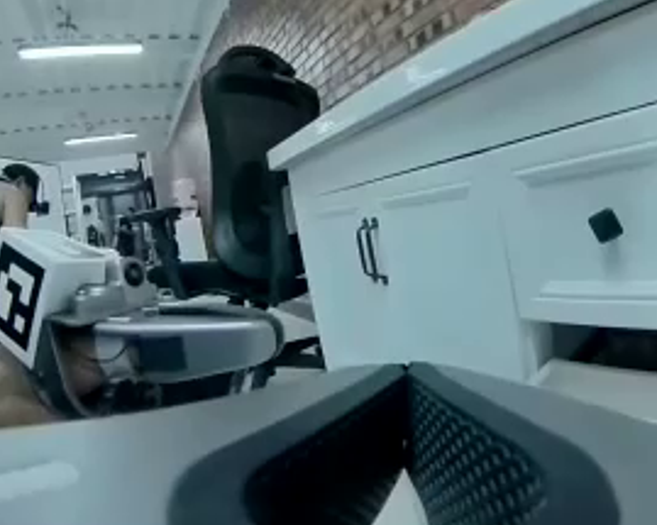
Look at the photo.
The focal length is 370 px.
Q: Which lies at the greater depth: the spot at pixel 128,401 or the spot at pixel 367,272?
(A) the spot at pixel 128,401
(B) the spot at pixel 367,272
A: (B) the spot at pixel 367,272
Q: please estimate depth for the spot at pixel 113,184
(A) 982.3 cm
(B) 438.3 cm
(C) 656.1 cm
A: (B) 438.3 cm
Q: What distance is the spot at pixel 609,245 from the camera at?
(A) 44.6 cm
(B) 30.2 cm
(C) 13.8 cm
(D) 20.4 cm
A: (B) 30.2 cm
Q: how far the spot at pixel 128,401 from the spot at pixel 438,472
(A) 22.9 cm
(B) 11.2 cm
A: (A) 22.9 cm
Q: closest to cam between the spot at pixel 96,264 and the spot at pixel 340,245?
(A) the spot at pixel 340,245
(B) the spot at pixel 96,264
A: (B) the spot at pixel 96,264
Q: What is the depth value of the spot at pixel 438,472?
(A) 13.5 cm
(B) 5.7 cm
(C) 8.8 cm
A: (C) 8.8 cm
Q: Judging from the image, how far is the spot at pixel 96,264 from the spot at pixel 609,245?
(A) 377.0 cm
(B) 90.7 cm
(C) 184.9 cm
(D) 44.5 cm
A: (D) 44.5 cm
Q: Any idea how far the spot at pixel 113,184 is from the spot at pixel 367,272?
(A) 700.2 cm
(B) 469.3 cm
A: (B) 469.3 cm
